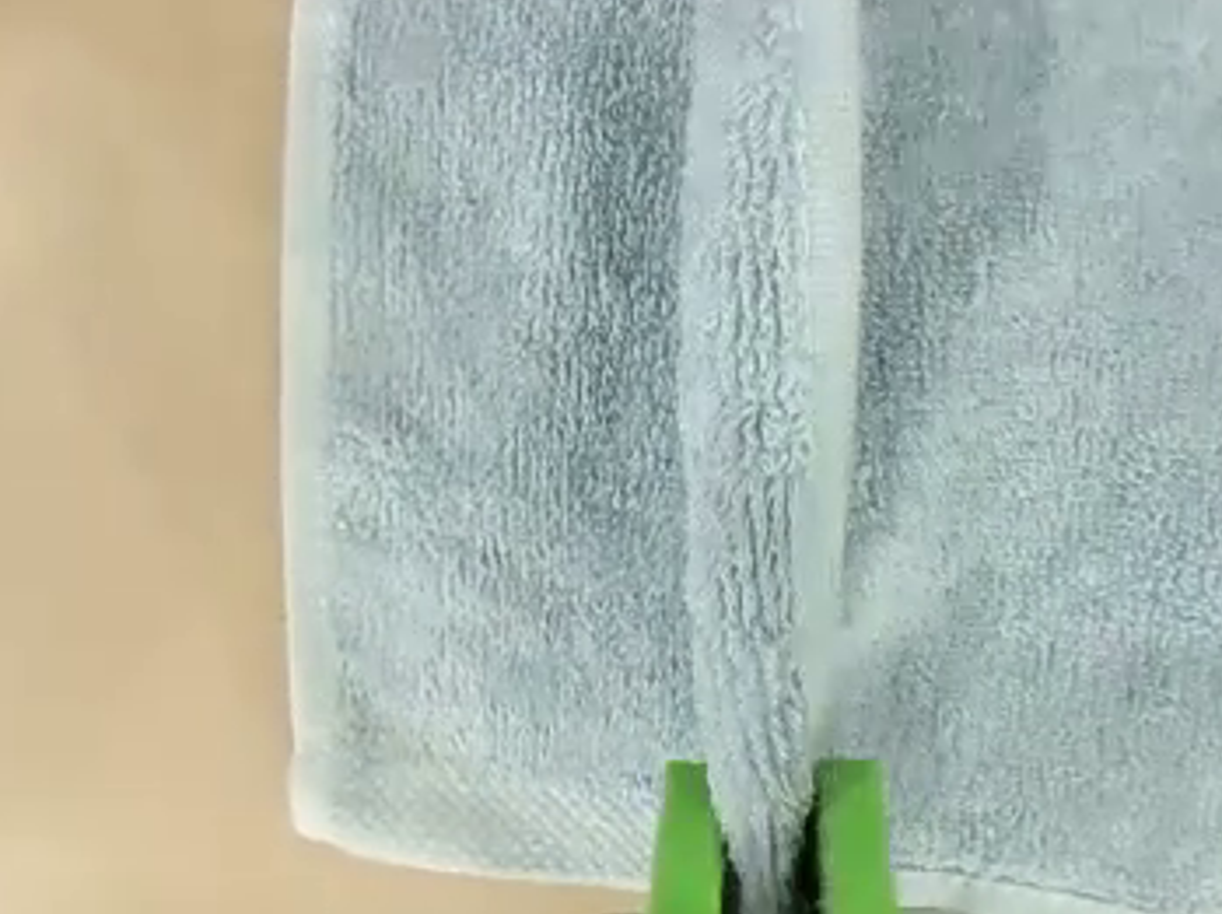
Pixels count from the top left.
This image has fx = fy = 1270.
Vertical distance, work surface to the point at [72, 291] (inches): 0
